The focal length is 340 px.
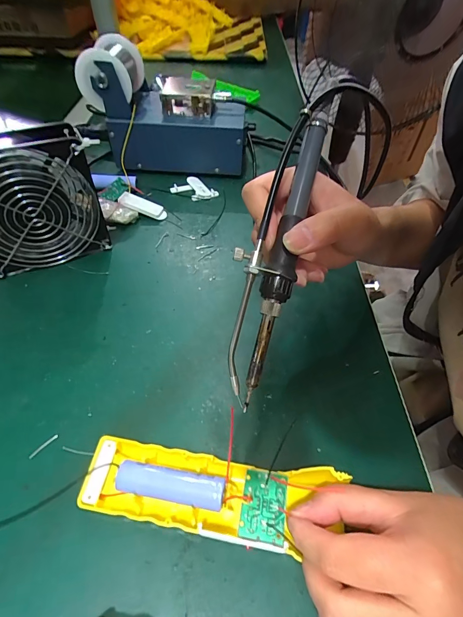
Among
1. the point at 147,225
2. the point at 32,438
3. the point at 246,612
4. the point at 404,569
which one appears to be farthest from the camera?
the point at 147,225

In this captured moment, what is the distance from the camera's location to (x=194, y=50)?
803 millimetres

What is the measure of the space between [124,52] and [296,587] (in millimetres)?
544

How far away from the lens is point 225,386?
27.7cm

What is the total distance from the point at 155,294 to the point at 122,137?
24.3 cm

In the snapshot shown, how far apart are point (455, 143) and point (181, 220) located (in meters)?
0.280

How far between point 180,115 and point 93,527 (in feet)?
1.492

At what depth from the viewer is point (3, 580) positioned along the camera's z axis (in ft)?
0.637

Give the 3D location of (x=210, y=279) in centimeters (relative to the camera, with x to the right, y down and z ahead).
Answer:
(-2.2, -3.1, 35.5)

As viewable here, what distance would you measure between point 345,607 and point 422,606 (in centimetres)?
3.1

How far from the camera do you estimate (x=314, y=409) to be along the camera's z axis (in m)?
0.266

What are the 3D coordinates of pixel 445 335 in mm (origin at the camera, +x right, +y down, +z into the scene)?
(189, 24, 297)

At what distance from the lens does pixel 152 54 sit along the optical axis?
0.809 meters

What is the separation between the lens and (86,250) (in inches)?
14.33

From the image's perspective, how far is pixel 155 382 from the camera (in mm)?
275

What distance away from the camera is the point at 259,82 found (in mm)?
742

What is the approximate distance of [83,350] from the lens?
11.50 inches

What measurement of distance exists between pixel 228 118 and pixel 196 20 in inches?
22.30

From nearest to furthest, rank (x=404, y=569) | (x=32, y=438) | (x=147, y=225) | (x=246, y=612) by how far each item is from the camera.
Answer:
1. (x=404, y=569)
2. (x=246, y=612)
3. (x=32, y=438)
4. (x=147, y=225)

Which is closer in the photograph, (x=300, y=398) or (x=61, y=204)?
(x=300, y=398)

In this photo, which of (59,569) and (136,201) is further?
(136,201)

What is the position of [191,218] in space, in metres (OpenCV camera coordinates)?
(-0.050, -0.111, 0.415)

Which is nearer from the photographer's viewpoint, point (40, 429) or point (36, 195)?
point (40, 429)
